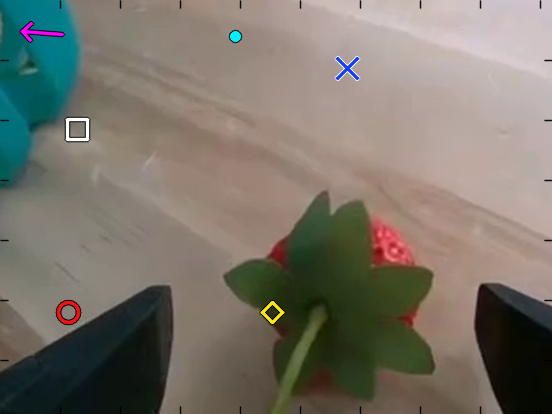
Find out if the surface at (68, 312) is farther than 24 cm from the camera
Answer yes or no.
No.
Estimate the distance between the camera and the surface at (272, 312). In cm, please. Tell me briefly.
10.3 cm or so.
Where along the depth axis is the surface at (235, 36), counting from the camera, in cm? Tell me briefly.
Close to 19.1 cm.
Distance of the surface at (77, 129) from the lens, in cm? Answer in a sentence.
The depth is 18.0 cm.
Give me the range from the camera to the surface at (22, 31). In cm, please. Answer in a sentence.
Its depth is about 15.1 cm.
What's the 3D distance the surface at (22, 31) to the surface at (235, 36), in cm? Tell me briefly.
Estimated: 6.9 cm.
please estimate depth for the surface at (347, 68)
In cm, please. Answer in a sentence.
It's 17.0 cm away.
